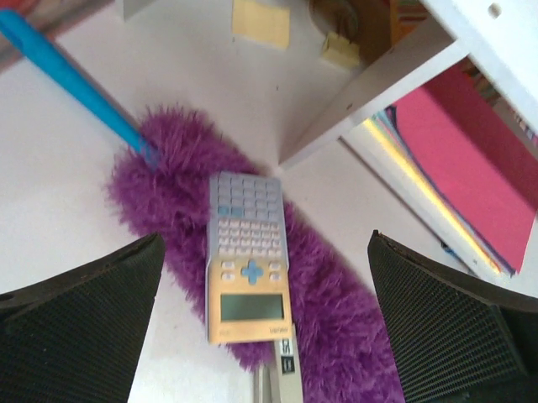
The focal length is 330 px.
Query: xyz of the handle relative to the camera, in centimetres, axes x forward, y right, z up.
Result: (29.5, -22.5, 15.2)
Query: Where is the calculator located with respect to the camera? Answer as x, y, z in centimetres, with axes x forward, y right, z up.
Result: (29.4, -1.9, -7.9)
